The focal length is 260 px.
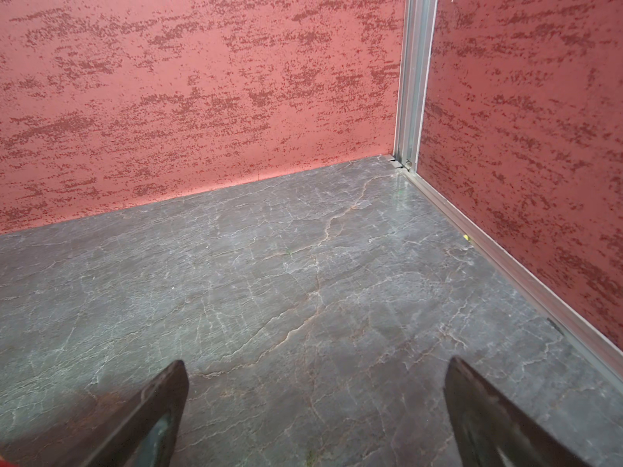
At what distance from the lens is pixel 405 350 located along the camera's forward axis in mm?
206

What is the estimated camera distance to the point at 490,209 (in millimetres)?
345

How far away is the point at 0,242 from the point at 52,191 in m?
0.094

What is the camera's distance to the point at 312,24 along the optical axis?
0.363m

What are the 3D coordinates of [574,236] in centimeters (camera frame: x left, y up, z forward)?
(-25.0, -0.3, 25.1)

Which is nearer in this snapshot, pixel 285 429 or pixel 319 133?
pixel 285 429

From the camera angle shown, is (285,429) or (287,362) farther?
(287,362)

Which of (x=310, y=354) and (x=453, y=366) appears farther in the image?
(x=310, y=354)

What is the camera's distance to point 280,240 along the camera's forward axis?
0.322 m

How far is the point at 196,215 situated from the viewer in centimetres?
38.5

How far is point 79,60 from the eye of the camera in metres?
0.332

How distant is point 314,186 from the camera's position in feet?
1.331

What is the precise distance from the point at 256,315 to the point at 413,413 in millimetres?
143

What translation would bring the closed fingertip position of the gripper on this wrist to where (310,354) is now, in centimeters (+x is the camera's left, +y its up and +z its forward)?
(0.0, -4.3, 11.8)

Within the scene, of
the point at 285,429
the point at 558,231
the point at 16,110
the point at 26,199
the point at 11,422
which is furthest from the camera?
the point at 26,199

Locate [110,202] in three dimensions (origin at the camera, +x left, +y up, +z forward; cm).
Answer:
(34.3, 4.9, 44.8)

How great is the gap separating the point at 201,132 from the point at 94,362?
1.031 feet

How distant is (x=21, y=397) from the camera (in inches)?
8.41

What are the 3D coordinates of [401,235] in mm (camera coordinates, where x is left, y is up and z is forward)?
(-103, -2, 304)

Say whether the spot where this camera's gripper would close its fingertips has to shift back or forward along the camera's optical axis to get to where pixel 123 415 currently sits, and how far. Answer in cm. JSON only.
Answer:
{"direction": "back", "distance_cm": 2.7}

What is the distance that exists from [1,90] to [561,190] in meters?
0.660

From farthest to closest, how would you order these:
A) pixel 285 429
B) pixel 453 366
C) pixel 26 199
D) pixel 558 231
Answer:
pixel 26 199 > pixel 558 231 > pixel 285 429 > pixel 453 366

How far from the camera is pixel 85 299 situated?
0.287 meters

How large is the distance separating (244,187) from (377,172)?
0.216 meters

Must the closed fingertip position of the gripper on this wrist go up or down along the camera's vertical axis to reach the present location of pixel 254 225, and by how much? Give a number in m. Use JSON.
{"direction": "up", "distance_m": 0.058}

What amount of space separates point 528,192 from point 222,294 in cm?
34.3

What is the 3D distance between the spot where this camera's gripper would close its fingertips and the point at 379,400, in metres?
0.116
